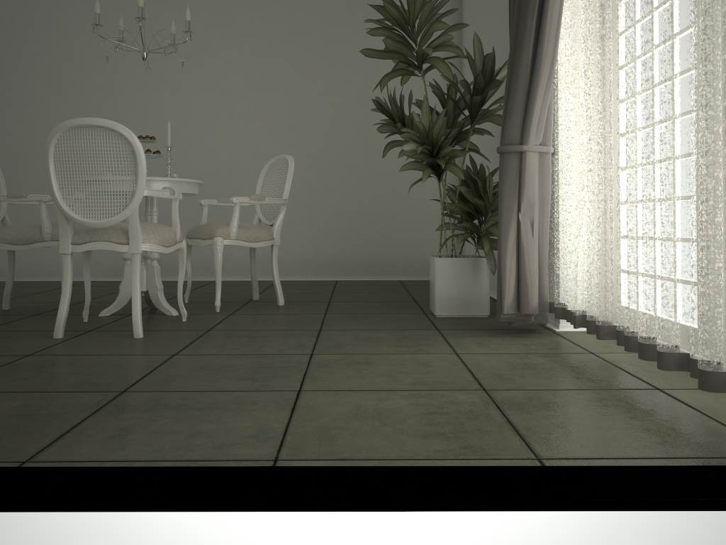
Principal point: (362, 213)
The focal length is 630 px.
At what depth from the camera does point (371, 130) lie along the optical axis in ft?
20.6

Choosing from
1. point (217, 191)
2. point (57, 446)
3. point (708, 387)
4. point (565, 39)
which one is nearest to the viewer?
point (57, 446)

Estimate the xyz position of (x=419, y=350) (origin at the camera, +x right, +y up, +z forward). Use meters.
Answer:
(0.25, -0.60, 2.75)

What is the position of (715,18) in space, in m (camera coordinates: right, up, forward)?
(0.95, 0.52, 1.69)

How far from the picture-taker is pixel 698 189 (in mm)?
1738

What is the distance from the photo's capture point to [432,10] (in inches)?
149

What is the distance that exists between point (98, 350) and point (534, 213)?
2.13 m

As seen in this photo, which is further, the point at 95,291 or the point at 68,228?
the point at 95,291

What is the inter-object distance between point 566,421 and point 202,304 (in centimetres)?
308

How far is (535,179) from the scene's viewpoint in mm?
3099

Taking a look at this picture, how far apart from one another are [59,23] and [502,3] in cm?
442

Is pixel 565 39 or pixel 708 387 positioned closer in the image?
pixel 708 387

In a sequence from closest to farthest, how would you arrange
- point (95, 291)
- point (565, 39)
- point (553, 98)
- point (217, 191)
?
point (565, 39) < point (553, 98) < point (95, 291) < point (217, 191)

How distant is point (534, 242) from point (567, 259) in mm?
203

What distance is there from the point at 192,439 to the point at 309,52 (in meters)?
5.17

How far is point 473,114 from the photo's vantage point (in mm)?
3596

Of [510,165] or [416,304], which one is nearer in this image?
[510,165]

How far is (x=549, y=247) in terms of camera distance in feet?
10.5

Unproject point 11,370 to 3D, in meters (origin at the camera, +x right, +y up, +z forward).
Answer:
(-1.33, -0.60, 2.38)

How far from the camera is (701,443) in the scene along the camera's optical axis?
157 cm

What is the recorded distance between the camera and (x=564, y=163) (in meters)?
3.00

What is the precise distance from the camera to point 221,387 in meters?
2.12

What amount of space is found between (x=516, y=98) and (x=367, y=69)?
3.51 metres
